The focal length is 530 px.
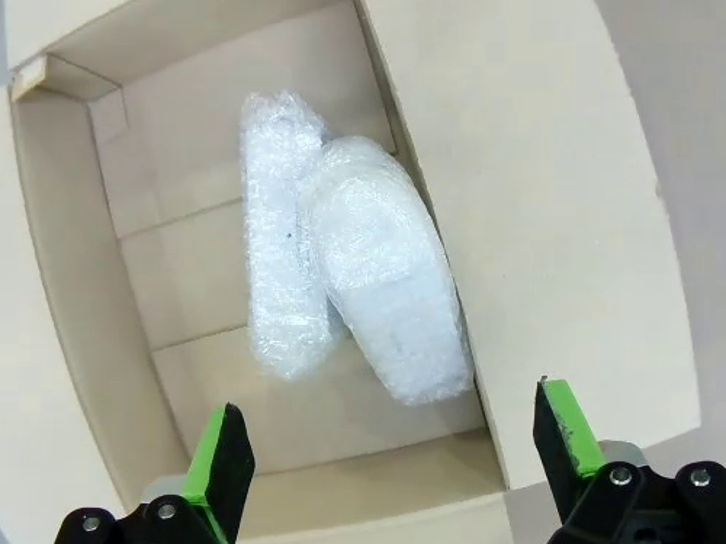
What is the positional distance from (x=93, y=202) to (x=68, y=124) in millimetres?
68

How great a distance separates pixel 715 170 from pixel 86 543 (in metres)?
0.44

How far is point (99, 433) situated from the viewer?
31.9cm

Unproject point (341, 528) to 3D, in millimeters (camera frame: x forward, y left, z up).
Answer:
(302, 13, -161)

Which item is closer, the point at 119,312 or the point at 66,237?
the point at 66,237

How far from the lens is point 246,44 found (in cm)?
37.2

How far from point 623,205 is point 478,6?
13.0 cm

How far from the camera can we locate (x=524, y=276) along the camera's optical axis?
263 millimetres

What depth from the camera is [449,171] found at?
0.26 metres

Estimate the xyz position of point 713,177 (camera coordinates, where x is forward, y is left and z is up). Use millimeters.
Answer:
(339, -272, 71)

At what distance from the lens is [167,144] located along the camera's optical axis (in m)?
0.39

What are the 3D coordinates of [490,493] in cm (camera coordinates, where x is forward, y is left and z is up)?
(28.8, -7.5, -13.3)

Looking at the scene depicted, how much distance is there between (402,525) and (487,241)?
17.7 centimetres

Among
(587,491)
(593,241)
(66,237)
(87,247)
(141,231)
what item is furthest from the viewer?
(141,231)

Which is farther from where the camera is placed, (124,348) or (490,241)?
(124,348)

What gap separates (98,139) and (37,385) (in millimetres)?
210

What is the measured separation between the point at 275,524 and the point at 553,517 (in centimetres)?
22.8

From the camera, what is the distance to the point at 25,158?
307mm

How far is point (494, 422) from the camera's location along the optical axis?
0.28 m

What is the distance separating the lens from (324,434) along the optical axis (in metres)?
0.40

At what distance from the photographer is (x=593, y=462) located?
0.10 m

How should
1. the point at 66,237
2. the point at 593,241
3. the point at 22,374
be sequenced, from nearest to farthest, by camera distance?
the point at 593,241
the point at 22,374
the point at 66,237

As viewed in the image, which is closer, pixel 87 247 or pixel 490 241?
pixel 490 241
